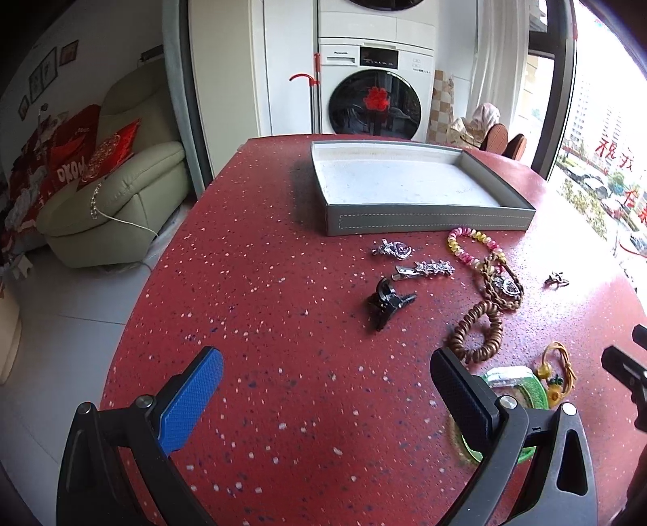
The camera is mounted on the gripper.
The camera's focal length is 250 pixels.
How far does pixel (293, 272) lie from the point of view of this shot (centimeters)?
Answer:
21.6 centimeters.
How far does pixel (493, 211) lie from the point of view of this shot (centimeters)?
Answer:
23.6 centimeters.
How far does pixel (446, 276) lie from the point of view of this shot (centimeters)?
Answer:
21.0 centimeters.
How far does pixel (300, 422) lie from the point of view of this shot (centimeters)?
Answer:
13.2 centimeters.
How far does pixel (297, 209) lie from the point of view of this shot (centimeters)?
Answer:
28.4 centimeters.
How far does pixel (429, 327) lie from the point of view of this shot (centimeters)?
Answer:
17.5 centimeters.
